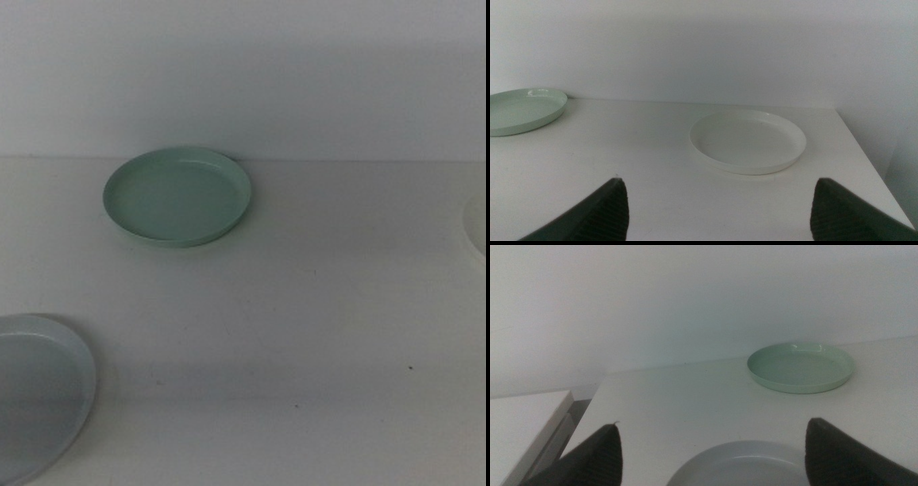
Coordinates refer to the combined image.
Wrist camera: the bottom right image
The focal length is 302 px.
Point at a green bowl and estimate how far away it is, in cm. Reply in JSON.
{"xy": [802, 367], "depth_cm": 59.7}
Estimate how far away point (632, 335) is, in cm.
63.5
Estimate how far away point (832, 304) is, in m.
0.625
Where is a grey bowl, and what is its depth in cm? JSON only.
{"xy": [745, 469], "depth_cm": 36.9}
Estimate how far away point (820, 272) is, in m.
0.595
